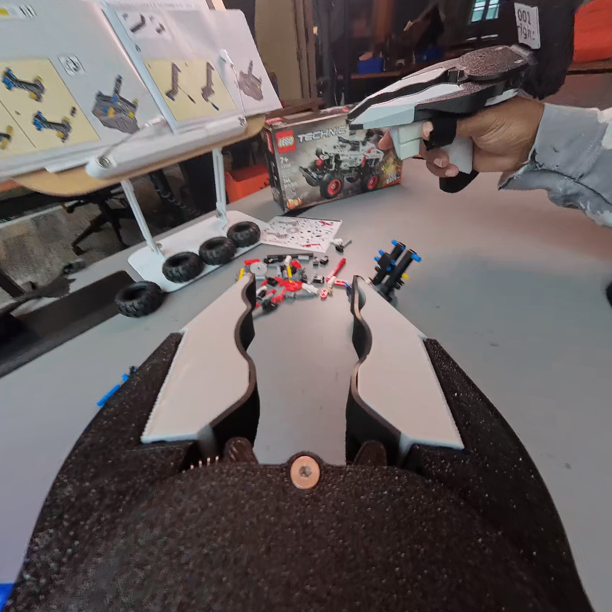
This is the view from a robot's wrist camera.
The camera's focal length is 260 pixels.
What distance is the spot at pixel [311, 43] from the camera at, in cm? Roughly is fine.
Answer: I'd estimate 382 centimetres.
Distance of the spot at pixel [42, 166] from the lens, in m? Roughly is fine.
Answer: I'd estimate 0.25 metres.
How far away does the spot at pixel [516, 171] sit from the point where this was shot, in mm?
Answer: It's 284 millimetres away.
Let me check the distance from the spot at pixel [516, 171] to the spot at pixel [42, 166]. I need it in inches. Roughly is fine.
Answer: roughly 19 inches
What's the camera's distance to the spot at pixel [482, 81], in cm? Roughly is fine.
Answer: It's about 23 centimetres away.
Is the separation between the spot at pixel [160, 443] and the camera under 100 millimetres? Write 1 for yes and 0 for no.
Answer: 1
